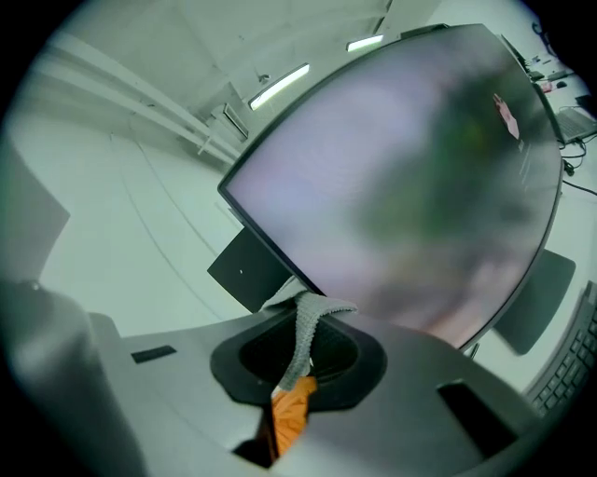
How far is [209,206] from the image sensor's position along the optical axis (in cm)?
117.6

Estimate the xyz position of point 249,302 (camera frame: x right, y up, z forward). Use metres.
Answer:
(-0.152, -0.195, 0.382)

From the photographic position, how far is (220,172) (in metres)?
2.305

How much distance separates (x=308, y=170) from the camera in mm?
77

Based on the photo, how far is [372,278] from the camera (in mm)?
84

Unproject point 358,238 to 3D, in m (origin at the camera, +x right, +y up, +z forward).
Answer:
(0.034, -0.001, 0.080)

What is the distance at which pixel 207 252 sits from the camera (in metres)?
0.783

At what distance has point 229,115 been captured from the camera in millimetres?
1619

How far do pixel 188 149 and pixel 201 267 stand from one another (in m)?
2.308

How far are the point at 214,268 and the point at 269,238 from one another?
0.376m

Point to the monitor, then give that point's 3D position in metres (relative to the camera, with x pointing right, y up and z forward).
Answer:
(410, 177), at (0.064, 0.035, 0.067)

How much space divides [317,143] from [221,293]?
2.662 feet

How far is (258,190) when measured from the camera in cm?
8.4

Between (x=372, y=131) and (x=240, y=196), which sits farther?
(x=240, y=196)

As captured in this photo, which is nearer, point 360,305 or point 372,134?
point 372,134

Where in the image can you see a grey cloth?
(305, 334)

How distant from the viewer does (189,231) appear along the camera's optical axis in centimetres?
76.7

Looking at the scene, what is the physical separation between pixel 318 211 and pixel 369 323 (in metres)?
0.074

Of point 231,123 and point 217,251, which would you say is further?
point 231,123
